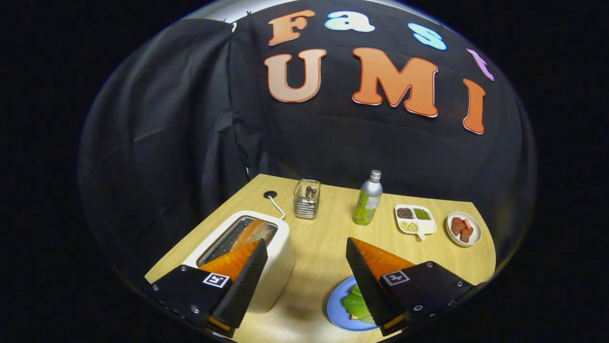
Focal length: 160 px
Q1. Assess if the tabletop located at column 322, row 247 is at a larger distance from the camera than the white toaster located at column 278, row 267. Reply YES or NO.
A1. YES

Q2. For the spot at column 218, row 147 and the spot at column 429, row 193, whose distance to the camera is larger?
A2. The spot at column 218, row 147

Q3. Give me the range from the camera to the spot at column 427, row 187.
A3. 59.7 cm

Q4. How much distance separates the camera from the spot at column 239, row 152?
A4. 94.3 cm

